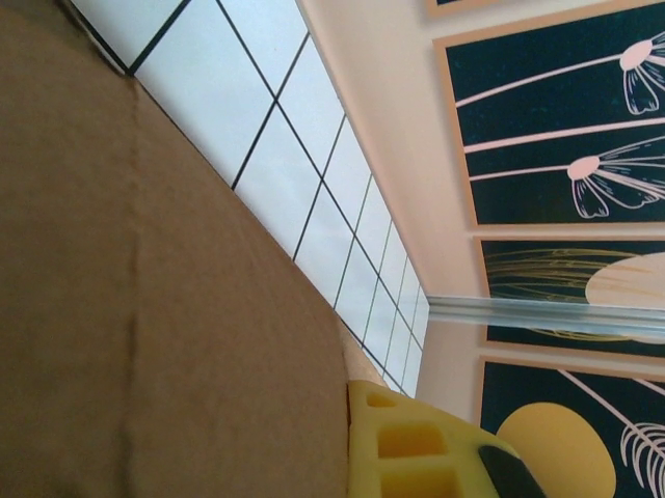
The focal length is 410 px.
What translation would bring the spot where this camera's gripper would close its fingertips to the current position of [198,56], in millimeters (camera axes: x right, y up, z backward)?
(-87, 161, -173)

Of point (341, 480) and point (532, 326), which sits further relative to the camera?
point (532, 326)

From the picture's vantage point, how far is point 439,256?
2.445 feet

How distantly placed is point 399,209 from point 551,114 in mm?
246

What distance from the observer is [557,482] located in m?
0.665

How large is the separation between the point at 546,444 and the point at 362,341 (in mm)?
433

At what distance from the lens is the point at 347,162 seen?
0.473 m

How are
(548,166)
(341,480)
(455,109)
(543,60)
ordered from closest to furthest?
(341,480) → (543,60) → (455,109) → (548,166)

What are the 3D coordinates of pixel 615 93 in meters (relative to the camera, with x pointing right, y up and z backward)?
(0.286, 0.158, -0.408)

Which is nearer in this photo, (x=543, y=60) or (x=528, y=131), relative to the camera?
(x=543, y=60)

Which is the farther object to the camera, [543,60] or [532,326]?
[532,326]

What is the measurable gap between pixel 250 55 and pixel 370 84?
19.2 cm

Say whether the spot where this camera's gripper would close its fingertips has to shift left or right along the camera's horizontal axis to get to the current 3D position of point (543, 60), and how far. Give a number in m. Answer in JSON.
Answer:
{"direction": "right", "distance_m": 0.208}

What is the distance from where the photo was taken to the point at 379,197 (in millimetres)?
566

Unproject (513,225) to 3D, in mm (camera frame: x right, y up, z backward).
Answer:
(278, 39, -622)

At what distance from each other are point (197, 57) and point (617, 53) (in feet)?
1.224

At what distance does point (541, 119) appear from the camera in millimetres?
454

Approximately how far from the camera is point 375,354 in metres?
0.564

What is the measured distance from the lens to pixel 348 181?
47.4cm

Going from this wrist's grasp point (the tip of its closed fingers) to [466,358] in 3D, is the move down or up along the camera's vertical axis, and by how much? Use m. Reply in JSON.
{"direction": "down", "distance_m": 0.182}

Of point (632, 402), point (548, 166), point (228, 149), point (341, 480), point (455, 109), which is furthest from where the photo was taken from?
point (632, 402)

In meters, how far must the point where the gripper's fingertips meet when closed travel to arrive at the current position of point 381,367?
0.515

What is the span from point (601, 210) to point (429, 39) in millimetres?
338

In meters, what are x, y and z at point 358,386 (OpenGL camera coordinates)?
(0.006, -0.028, -0.086)

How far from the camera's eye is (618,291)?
0.699 metres

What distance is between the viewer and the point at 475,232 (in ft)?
2.164

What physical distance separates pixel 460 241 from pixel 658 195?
0.268m
